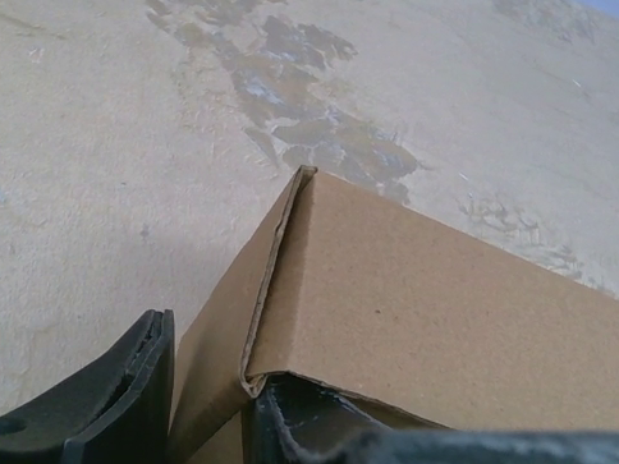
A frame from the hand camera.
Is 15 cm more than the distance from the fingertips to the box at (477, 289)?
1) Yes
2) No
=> 1)
